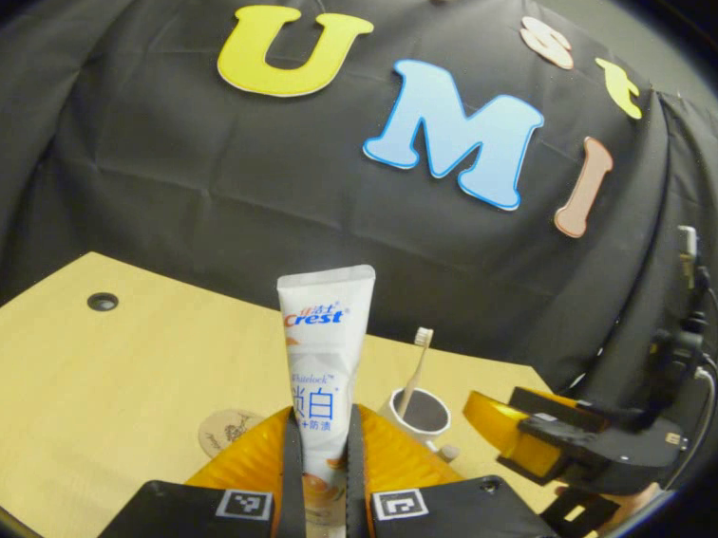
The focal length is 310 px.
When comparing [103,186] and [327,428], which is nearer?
[327,428]

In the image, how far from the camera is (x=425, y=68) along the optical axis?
59.9cm

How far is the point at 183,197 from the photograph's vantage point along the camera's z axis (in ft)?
2.137

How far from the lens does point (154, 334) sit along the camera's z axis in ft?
1.365

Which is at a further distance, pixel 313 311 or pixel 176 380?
pixel 176 380

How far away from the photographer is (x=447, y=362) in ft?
2.303

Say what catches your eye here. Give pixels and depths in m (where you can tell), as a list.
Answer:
- beige slim-handled toothbrush [415, 372]
- dark drawing [225, 429]: 0.317 m
- white round cup [422, 417]: 0.368 m
- white plastic toothpaste tube [323, 377]: 0.107 m
- pale wooden desktop [88, 386]: 0.254 m

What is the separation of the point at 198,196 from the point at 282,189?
21.6 centimetres

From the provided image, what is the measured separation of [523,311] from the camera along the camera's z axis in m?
0.899

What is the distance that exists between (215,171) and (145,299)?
14.98 inches

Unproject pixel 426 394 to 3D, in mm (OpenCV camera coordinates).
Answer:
(97, 191, 376)

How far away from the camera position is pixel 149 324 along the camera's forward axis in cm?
43.2

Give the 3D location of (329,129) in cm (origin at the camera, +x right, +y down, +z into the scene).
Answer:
(-6.0, -37.3, 64.3)

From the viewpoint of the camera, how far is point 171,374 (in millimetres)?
361

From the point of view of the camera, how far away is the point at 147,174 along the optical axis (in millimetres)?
608

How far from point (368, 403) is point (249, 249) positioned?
0.507 meters

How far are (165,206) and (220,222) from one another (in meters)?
0.163

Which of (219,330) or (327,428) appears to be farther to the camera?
(219,330)
